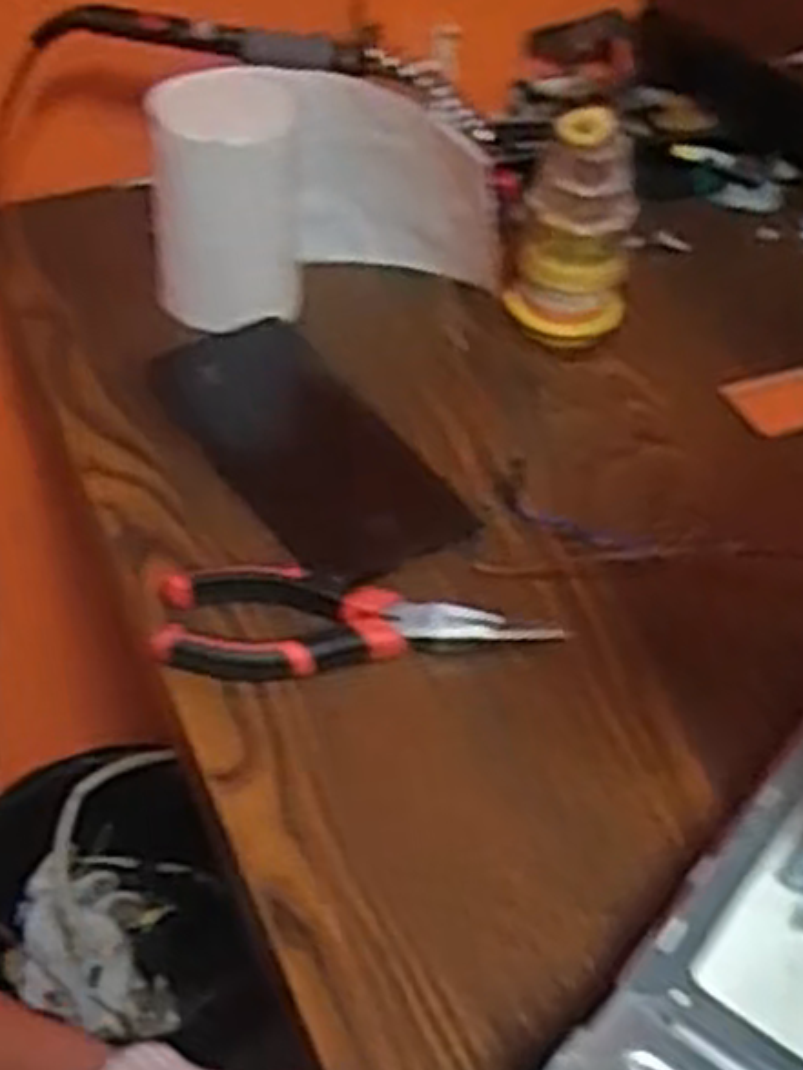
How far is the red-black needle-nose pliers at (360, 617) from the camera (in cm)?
57.8
